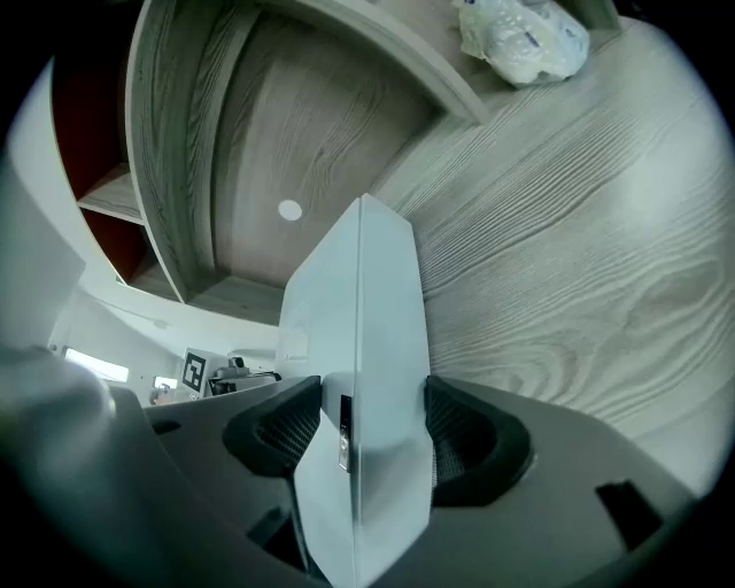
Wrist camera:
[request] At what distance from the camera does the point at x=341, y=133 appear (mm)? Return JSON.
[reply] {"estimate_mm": 210}
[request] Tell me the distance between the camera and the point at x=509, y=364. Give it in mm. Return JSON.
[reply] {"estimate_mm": 74}
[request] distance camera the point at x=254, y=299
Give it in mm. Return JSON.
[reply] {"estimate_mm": 485}
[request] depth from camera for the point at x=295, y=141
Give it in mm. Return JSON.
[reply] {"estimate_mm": 211}
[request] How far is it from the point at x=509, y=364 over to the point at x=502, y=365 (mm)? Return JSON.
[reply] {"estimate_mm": 4}
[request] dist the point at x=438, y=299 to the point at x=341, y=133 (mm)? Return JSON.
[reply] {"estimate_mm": 279}
